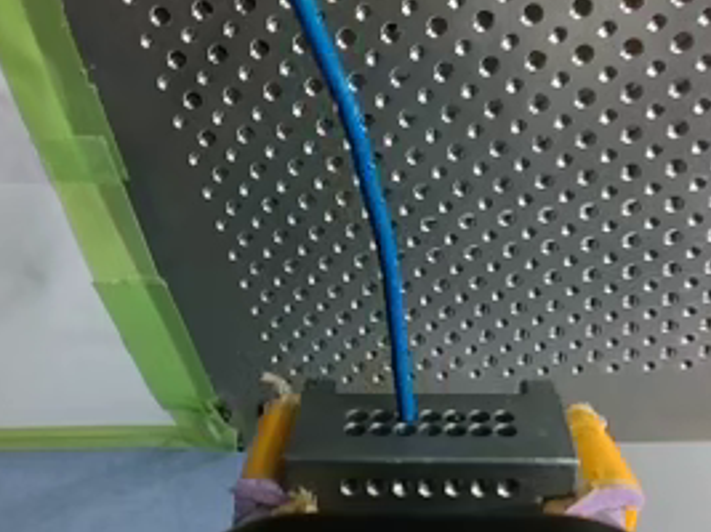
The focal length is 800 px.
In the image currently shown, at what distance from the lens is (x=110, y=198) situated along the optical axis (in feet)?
1.428

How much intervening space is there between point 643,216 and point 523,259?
64mm

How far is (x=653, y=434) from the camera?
47.9cm

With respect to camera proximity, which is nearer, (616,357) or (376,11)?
(376,11)

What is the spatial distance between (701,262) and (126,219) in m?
0.302

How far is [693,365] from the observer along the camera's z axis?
17.32 inches

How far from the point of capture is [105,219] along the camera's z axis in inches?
17.53

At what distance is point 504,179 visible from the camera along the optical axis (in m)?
0.392

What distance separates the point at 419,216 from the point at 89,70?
169 millimetres

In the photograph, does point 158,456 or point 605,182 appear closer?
point 605,182

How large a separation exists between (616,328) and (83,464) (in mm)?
431

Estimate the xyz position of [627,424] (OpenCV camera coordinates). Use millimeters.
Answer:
(167, 97, 478)

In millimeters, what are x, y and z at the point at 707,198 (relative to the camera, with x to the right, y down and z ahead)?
(167, -33, 373)

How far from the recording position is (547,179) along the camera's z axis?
1.272 feet

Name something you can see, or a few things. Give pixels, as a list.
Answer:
- dark connector [432, 448]

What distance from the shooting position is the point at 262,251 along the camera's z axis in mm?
441

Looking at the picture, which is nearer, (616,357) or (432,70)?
(432,70)

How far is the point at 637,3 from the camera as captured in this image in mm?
326
